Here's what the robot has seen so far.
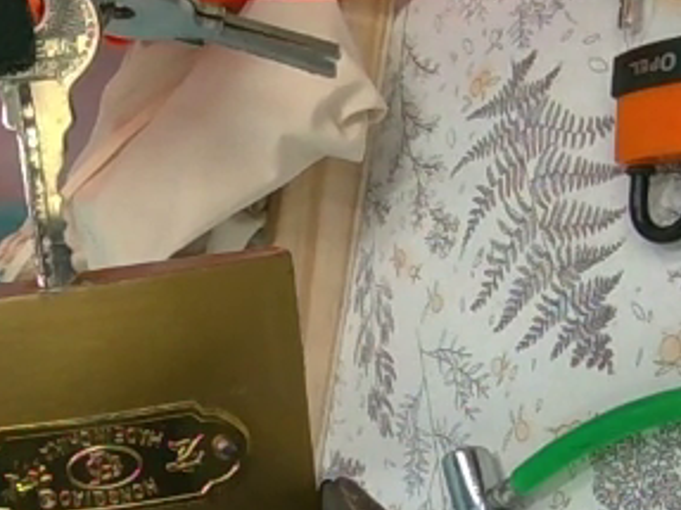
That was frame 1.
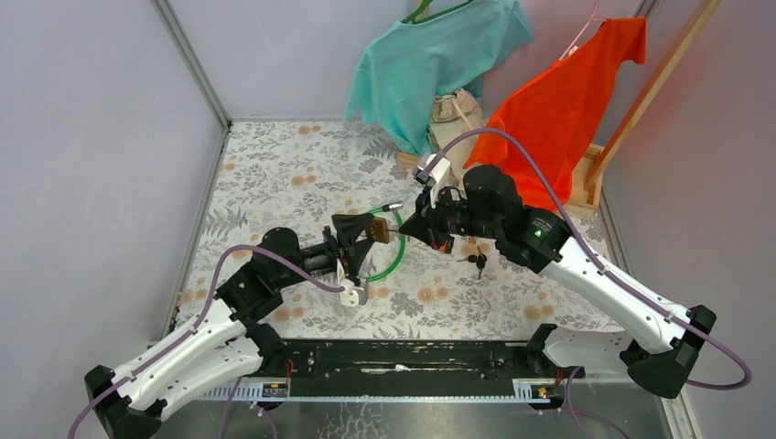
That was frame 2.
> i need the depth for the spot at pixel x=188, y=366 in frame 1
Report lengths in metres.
About 0.132 metres.
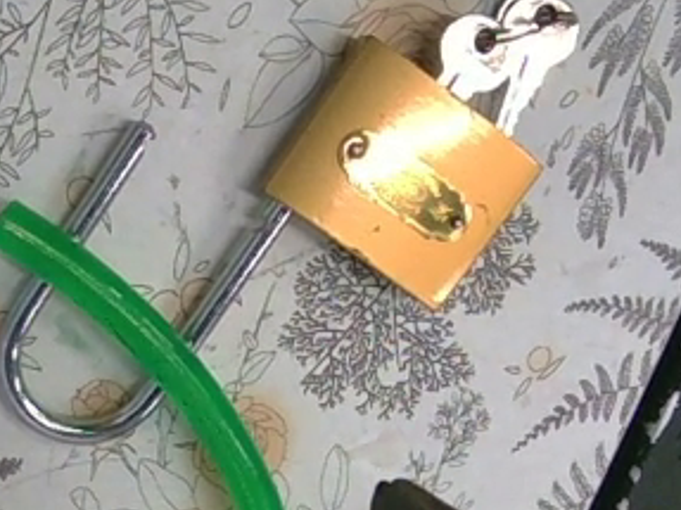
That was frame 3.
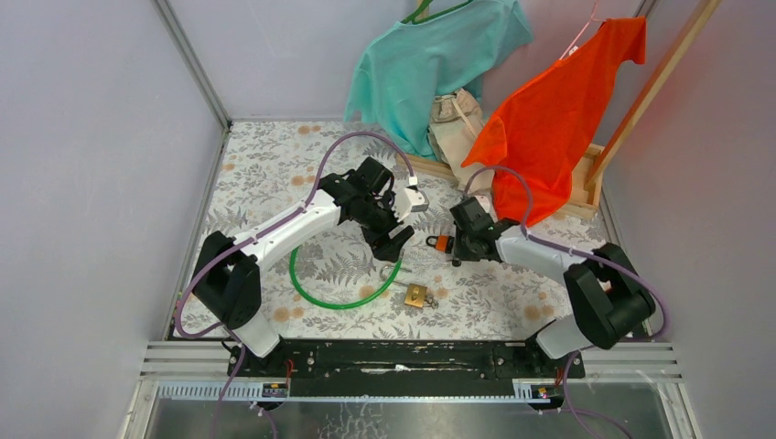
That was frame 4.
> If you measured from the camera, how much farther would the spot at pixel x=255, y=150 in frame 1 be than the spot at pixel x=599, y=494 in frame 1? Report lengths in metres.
About 0.107 metres.
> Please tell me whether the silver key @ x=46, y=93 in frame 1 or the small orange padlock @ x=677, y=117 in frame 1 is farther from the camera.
The small orange padlock.
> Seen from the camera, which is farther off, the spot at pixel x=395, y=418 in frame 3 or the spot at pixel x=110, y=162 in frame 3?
The spot at pixel x=395, y=418 in frame 3.
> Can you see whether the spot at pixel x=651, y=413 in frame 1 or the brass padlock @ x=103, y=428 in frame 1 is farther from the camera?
The spot at pixel x=651, y=413 in frame 1.
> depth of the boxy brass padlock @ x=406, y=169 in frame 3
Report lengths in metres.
About 0.260 metres.
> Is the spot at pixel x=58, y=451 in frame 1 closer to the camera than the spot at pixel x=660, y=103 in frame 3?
Yep.
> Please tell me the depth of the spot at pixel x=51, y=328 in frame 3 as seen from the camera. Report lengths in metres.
About 0.250 metres.
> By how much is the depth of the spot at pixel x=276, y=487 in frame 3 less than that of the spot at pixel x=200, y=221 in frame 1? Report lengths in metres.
0.252 metres.
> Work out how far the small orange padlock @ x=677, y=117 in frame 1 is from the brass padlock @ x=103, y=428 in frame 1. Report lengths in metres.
About 0.316 metres.
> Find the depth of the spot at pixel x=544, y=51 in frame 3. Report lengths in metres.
About 0.278 metres.
